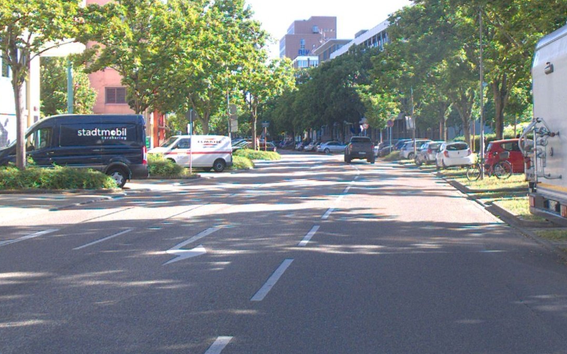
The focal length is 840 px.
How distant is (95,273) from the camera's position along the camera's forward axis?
10448 millimetres

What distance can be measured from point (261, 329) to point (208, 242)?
21.2ft

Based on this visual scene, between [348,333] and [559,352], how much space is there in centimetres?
162

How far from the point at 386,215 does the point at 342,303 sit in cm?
996

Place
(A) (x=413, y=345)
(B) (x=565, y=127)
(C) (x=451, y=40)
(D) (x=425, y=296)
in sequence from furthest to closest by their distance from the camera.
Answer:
(C) (x=451, y=40)
(B) (x=565, y=127)
(D) (x=425, y=296)
(A) (x=413, y=345)

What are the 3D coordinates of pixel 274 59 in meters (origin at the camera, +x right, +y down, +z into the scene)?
(-0.80, -9.79, 73.66)

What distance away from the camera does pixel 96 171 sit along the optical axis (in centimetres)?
2813

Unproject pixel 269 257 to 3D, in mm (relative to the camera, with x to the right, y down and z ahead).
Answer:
(-177, 1021, 11363)

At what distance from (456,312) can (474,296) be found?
99 centimetres

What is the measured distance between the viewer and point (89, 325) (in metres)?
7.32

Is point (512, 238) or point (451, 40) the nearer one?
point (512, 238)

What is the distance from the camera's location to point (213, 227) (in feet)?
52.1

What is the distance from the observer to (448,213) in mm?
18487

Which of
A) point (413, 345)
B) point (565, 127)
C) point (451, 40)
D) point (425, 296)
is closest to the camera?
point (413, 345)

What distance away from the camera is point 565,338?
6.70 m

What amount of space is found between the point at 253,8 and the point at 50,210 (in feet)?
108

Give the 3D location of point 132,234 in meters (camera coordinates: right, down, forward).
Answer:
(-2.65, 0.97, 15.04)

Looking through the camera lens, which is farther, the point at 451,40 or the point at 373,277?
the point at 451,40

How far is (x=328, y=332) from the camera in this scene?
22.1 feet

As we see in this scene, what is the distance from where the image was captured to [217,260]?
11.2m

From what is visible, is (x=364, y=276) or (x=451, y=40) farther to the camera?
(x=451, y=40)

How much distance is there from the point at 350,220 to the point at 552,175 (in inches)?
229

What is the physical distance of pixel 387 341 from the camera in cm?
655
